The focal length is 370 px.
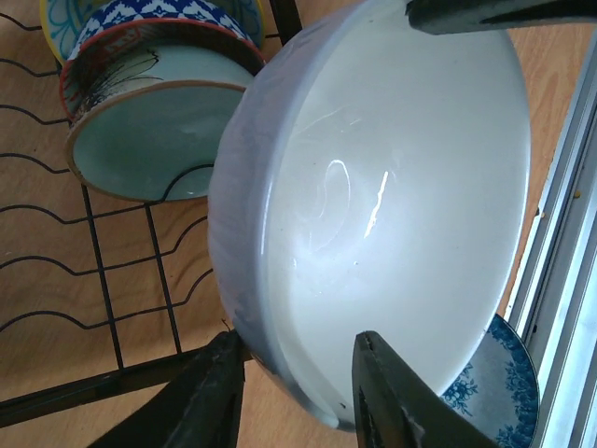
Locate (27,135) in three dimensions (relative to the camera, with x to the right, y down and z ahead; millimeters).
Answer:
(-197, -63, 266)

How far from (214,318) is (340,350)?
0.513 ft

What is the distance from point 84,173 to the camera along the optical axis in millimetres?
197

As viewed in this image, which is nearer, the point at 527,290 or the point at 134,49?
the point at 134,49

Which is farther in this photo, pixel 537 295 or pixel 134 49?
pixel 537 295

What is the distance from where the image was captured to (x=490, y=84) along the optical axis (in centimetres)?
12.7

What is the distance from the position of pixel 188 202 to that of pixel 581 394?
33.9cm

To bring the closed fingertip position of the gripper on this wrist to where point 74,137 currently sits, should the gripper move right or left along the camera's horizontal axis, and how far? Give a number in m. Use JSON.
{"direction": "left", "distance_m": 0.103}

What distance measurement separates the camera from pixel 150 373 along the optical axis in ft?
0.687

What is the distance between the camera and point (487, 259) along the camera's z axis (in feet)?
0.488

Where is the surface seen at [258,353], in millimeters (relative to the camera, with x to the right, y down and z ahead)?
(-8, 28, 77)

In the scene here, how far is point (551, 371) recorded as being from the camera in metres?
0.284

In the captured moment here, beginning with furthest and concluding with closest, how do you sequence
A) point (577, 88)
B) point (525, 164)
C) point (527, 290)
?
point (577, 88) > point (527, 290) > point (525, 164)

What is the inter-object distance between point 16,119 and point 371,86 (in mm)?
273

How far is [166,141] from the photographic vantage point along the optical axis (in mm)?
231

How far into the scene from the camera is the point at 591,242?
0.302m

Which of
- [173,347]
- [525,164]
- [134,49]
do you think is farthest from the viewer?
[173,347]

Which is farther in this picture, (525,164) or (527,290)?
(527,290)

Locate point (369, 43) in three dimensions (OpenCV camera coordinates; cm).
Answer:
(2.2, -5.2, 10.7)

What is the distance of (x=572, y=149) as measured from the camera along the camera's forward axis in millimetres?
313

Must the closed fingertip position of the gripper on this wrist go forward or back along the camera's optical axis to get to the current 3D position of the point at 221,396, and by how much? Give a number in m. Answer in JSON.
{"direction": "back", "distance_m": 0.018}

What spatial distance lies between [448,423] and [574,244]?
321 millimetres

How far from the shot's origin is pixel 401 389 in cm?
6.6

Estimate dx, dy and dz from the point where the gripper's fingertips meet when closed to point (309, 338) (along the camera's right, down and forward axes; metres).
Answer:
(0.004, 0.007, 0.031)

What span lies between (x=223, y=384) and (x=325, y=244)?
74mm

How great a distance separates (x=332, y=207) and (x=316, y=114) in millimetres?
36

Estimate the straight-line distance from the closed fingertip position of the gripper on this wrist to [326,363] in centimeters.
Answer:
3.3
